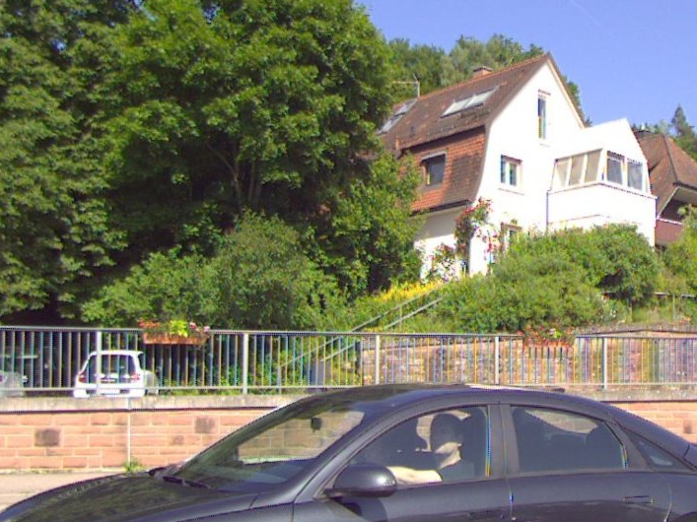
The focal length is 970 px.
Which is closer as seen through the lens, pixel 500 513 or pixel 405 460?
pixel 500 513

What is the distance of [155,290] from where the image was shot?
27.7 meters

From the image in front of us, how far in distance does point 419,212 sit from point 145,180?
10465mm

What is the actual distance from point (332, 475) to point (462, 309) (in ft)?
68.1

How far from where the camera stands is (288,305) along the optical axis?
26.9 metres

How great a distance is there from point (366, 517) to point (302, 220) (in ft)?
83.2

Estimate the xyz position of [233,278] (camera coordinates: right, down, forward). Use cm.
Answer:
(-308, 49, 2702)

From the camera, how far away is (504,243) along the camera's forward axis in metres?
27.5

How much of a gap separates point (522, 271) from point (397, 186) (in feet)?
26.7

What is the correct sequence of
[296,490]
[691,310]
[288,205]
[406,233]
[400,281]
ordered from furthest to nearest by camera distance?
[406,233], [288,205], [400,281], [691,310], [296,490]

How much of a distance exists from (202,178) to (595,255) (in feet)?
39.0

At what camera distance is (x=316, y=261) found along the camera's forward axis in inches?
1182

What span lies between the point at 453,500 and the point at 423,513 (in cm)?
19

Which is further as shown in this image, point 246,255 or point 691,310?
point 691,310

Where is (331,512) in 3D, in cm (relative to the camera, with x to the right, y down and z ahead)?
(-7, 107, 425)

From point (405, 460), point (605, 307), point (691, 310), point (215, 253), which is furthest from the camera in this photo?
point (691, 310)

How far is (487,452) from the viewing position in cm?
512

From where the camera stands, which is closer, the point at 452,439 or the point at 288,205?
the point at 452,439

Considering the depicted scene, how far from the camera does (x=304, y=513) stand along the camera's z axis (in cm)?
416

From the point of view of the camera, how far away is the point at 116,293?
2763cm

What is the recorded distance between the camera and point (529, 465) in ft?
16.4

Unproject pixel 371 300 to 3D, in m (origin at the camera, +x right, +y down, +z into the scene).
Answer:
(0.68, 1.08, 27.31)

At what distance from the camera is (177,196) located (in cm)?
2987
